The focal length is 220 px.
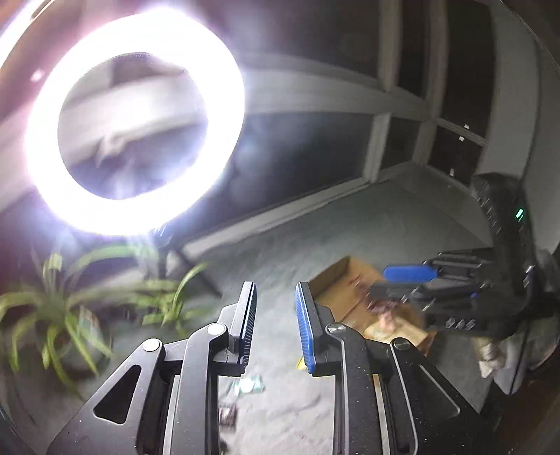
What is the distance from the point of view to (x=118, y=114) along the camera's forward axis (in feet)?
0.727

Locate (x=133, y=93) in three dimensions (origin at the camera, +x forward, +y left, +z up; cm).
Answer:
(21.7, 21.3, 20.7)

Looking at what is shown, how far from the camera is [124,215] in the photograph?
0.220m

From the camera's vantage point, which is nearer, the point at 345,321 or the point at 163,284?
the point at 163,284

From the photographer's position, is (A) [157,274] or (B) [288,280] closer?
(A) [157,274]

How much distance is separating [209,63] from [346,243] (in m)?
0.516

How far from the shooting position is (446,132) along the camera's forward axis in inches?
38.11

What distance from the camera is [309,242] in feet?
1.843

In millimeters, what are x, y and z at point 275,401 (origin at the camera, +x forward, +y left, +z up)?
(260, 1, -263)

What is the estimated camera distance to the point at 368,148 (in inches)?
31.29

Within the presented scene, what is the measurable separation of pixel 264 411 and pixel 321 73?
0.731 meters

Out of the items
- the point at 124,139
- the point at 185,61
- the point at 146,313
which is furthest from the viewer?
the point at 146,313

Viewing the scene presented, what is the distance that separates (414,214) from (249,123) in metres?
0.667

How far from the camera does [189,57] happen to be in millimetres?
153

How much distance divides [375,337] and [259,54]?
1.916 ft

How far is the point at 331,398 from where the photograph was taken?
0.860 feet

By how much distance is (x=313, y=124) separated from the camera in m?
0.559

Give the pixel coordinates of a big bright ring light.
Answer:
(135,123)
